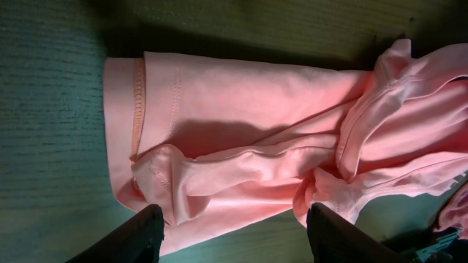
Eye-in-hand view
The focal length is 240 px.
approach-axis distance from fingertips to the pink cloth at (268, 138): 9.2 cm
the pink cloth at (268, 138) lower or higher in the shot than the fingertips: higher
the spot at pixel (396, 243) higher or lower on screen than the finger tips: lower
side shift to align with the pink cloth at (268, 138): right by 2.6 cm
